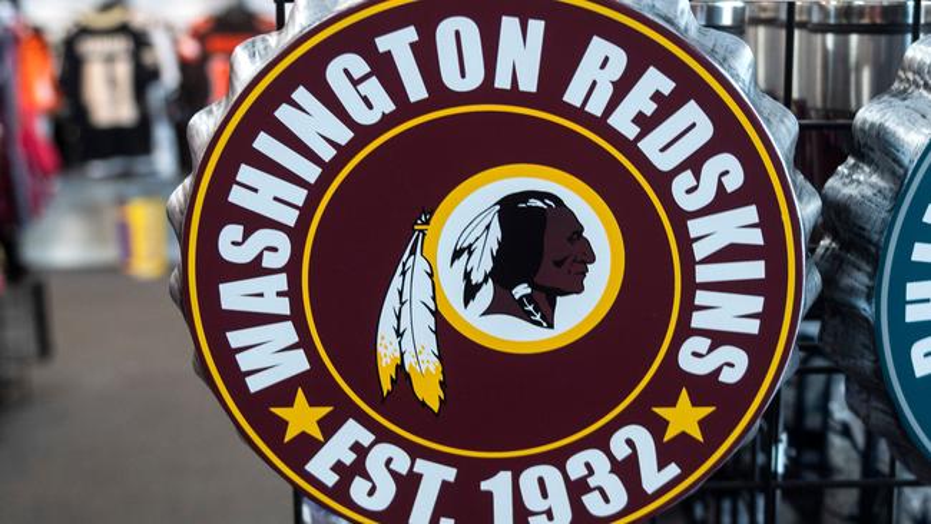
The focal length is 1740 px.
- Tell me how far into the scene point (736,112) sits, measured from the camera.
a. 99.9 centimeters
b. 169.3 centimeters
- a.
- Guess how far point (711,60) is from the lens.
a. 99.3 centimeters
b. 588.9 centimeters
c. 325.3 centimeters
d. 179.7 centimeters
- a.
- Please tell me the depth of the round metal sign at pixel (910,304) as seen from the camera.
a. 54.2 centimeters
b. 27.5 centimeters
c. 211.5 centimeters
d. 107.1 centimeters
- d.
- Find the distance between point (562,122) and the camera.
a. 50.9 centimeters
b. 100.0 centimeters
- b.
